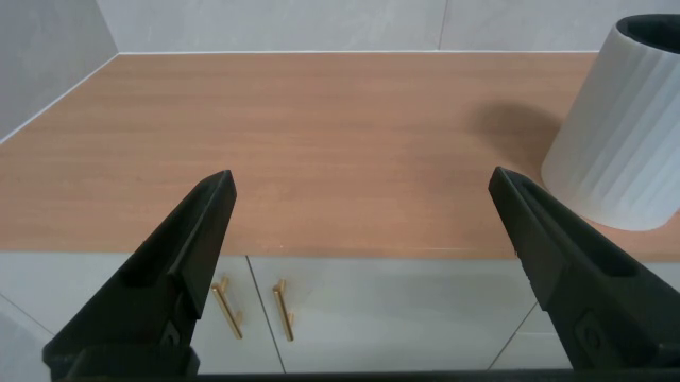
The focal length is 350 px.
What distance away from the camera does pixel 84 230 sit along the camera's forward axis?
1.372 ft

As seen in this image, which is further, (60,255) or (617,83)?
(60,255)

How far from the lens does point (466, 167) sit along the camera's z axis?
19.92 inches

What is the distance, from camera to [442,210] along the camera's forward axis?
17.24 inches

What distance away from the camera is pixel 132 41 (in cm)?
84.6

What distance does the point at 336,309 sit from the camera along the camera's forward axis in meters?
0.517

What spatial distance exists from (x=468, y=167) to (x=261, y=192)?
0.981ft

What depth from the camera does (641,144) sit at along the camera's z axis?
0.343m

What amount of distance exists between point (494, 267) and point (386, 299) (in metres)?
0.155

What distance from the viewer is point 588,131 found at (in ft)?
1.245

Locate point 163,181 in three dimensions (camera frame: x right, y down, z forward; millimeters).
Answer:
(-247, -19, 484)

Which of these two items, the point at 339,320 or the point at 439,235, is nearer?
the point at 439,235

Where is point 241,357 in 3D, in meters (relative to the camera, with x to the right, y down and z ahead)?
(-0.197, 0.331, 0.698)

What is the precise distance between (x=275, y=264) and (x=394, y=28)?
655 millimetres

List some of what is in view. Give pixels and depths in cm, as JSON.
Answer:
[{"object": "white ribbed knife holder", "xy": [618, 126], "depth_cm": 34.9}]

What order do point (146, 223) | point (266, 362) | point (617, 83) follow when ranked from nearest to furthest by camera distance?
1. point (617, 83)
2. point (146, 223)
3. point (266, 362)

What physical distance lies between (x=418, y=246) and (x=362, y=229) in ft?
0.221

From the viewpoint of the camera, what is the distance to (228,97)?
0.674 m
